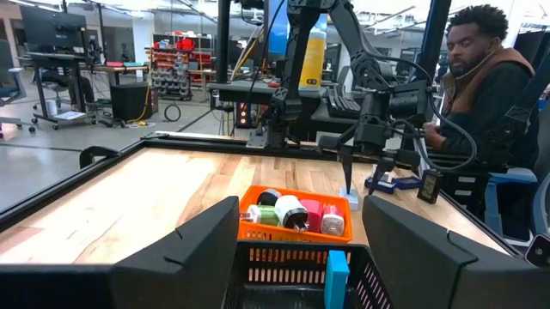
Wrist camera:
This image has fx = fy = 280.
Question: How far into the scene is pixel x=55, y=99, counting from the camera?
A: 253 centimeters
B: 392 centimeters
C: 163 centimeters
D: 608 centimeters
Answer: B

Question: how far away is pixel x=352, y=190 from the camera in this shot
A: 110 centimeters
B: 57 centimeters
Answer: B

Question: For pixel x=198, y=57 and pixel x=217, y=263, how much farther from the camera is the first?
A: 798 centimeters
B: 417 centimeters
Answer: B

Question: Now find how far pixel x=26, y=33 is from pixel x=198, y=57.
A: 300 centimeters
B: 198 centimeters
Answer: B

